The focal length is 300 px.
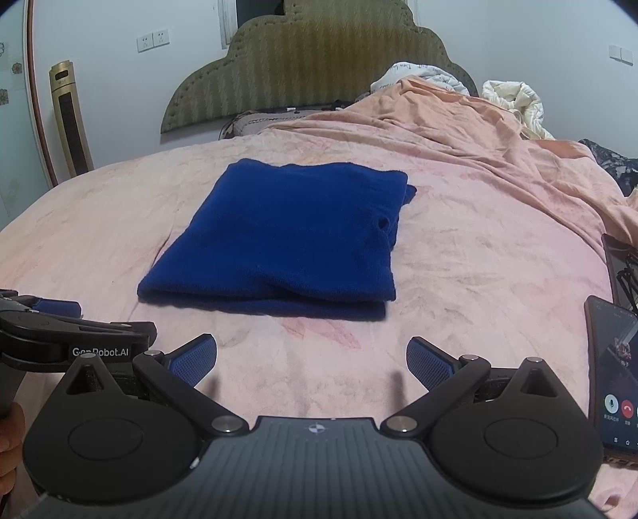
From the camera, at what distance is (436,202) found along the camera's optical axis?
33.7 centimetres

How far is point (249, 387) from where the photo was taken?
167 mm

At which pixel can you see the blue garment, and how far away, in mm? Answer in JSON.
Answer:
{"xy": [287, 236], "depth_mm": 261}

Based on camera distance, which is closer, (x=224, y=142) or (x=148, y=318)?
(x=148, y=318)

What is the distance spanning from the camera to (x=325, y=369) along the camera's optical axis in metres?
0.174

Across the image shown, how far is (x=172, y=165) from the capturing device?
22.78 inches

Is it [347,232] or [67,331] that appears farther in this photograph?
[347,232]

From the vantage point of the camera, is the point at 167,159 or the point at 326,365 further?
the point at 167,159

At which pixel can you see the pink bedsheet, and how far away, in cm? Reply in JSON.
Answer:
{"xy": [479, 248], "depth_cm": 26.0}

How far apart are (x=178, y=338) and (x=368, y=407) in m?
0.141

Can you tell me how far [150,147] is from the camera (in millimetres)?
1324

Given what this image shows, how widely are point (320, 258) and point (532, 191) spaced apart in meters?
0.344

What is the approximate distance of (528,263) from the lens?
236 mm

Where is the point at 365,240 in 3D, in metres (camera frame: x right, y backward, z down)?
(0.042, -0.248, -0.023)

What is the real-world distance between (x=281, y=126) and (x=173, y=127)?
919mm

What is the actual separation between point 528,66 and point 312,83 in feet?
4.968

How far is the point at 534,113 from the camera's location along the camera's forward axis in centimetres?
57.9

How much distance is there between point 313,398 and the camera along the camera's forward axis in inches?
6.27

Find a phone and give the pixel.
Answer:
[610,375]

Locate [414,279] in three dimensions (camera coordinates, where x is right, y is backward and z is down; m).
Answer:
(0.080, -0.232, 0.010)
